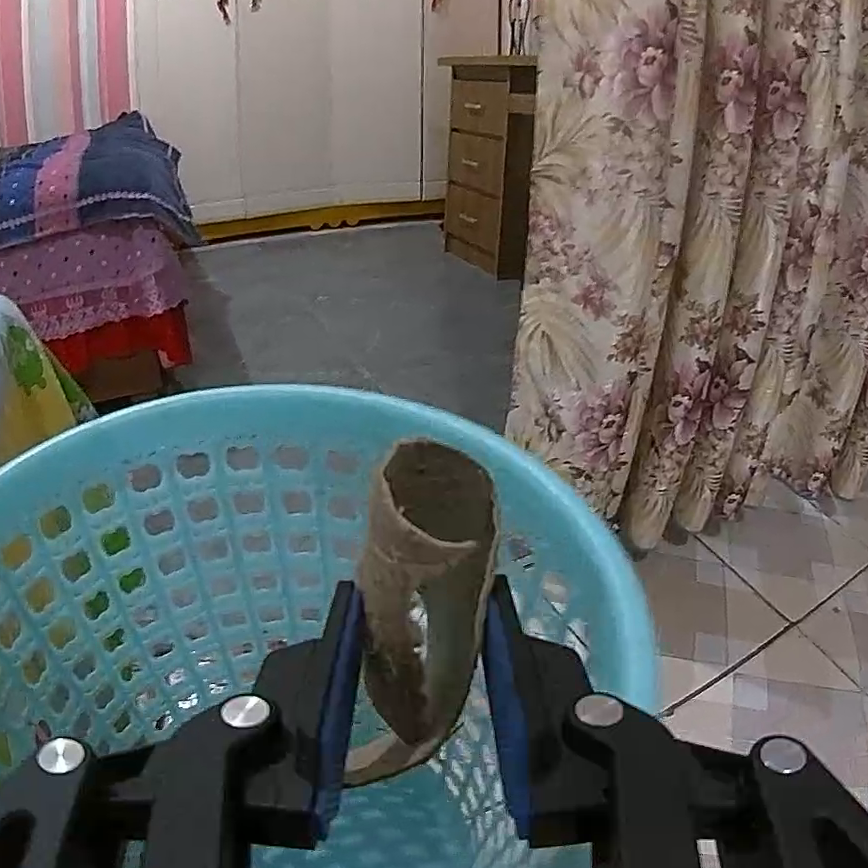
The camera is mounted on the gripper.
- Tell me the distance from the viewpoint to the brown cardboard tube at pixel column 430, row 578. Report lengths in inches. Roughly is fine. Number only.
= 4
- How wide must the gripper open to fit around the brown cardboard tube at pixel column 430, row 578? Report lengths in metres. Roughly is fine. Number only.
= 0.02
